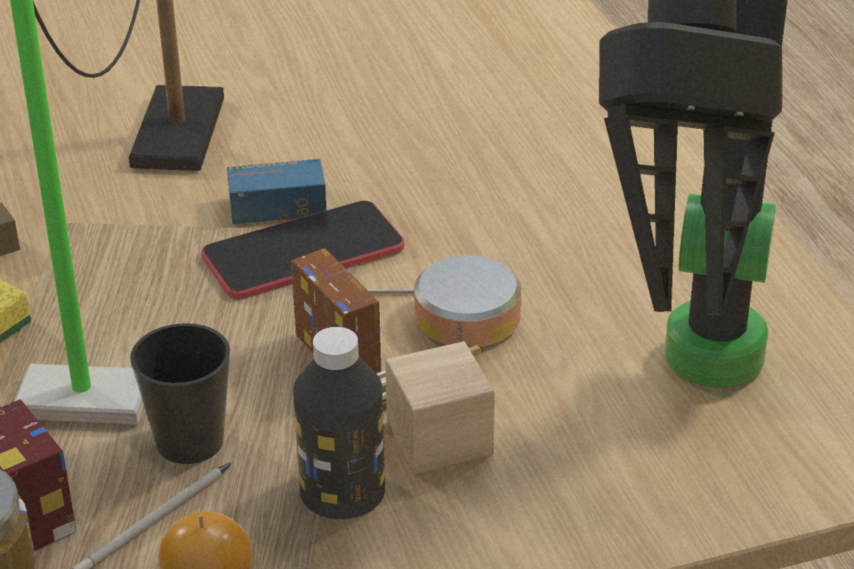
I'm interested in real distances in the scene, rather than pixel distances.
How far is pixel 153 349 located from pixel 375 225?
0.972ft

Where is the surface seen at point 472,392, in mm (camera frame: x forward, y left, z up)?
(1314, -33, -77)

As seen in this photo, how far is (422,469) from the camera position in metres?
1.336

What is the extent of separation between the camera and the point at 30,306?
149.9cm

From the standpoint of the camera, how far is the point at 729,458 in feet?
4.422

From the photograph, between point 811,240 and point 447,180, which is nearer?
point 447,180

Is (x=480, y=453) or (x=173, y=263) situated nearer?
(x=480, y=453)

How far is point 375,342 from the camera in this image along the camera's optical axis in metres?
1.399

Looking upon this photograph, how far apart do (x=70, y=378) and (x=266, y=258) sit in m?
0.222

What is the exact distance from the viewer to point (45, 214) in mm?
1294

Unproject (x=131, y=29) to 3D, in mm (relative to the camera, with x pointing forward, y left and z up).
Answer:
(1501, 240, 207)

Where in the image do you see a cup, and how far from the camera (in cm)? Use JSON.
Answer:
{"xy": [183, 405], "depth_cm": 130.2}

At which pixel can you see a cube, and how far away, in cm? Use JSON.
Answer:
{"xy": [439, 407], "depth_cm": 130.6}

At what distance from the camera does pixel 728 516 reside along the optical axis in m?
1.300

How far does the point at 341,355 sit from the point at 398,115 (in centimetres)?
54.5

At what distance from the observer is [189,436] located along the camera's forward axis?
132.5 centimetres

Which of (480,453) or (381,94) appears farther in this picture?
(381,94)

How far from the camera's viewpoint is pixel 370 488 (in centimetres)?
129.2

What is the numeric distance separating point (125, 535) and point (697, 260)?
0.456 m
